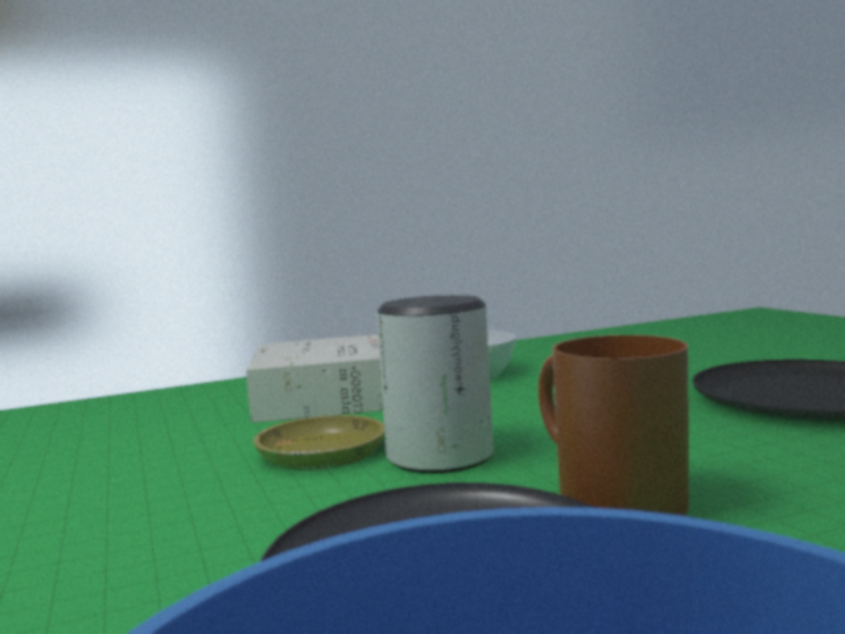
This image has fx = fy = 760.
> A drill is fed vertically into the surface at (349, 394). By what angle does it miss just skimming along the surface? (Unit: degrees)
0°.
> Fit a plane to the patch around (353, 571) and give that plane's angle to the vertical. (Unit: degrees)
2°.
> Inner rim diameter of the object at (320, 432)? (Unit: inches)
3.5in.
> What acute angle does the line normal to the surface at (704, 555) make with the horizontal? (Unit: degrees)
2°.
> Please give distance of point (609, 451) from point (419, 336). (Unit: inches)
5.7in.
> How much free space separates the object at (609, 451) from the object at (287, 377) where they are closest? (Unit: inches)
7.7in.
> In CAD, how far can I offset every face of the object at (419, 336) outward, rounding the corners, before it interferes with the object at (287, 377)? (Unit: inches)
4.1in.
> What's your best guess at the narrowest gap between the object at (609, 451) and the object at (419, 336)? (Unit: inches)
1.4in.
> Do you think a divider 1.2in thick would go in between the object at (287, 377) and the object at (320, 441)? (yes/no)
Yes.
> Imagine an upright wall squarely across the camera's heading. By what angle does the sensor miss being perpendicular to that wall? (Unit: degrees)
82°.
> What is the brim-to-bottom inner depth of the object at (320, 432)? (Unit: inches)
0.4in.
